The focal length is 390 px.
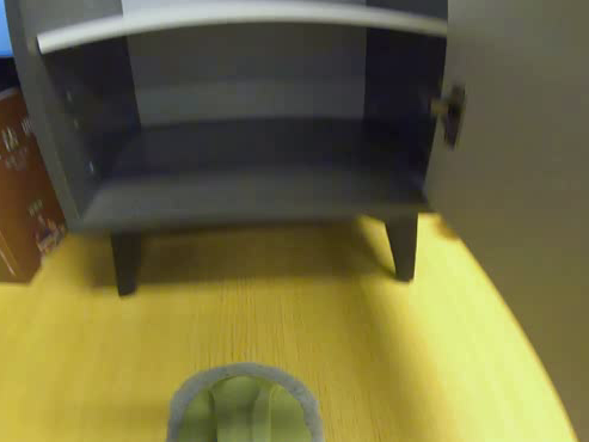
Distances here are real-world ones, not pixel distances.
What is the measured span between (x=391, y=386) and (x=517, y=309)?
15.3 cm

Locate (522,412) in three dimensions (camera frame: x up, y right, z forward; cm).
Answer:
(-19.6, 23.3, 29.2)

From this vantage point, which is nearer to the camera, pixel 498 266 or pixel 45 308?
pixel 498 266

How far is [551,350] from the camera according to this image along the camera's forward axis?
0.20 m

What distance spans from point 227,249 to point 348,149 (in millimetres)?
214

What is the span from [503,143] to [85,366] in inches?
17.30

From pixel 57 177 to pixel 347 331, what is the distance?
1.084ft

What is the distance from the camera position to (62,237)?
1.722ft

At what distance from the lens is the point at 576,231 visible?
18.6 centimetres

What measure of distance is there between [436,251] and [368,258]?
10.5cm

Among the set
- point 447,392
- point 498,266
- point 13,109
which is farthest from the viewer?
point 13,109

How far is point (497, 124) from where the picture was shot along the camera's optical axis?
0.26 metres

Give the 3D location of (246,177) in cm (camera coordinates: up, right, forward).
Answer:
(5.4, -5.0, 41.4)

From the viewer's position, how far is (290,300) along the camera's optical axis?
0.42 metres

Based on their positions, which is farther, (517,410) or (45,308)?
(45,308)

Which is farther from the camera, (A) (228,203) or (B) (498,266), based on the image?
(A) (228,203)

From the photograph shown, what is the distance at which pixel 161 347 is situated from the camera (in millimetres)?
358

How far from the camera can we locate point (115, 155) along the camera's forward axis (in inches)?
17.94

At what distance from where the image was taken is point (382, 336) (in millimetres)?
378

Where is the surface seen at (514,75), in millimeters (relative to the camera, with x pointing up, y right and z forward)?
(125, 156, 227)

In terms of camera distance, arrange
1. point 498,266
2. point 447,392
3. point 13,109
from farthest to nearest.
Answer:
point 13,109, point 447,392, point 498,266

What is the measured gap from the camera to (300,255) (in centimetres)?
49.1

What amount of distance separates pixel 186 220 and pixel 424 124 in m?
0.27
